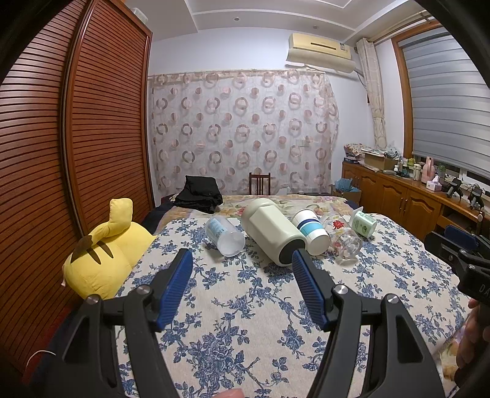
Query: Scanning the image like a line of Arabic text, which would you come to first, the yellow plush toy or the frosted plastic cup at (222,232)?
[A] the yellow plush toy
[B] the frosted plastic cup
Result: B
Query: Suppose the frosted plastic cup gets carried past the yellow plush toy to its far side. Would it go left or right across the image?
[A] right
[B] left
Result: B
